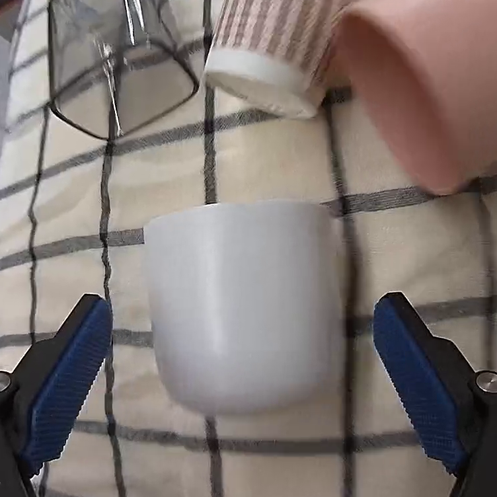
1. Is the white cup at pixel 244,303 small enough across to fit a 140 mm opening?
Yes
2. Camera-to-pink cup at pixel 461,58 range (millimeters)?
97
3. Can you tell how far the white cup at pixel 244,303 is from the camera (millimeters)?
111
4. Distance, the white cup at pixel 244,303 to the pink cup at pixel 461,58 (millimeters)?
92
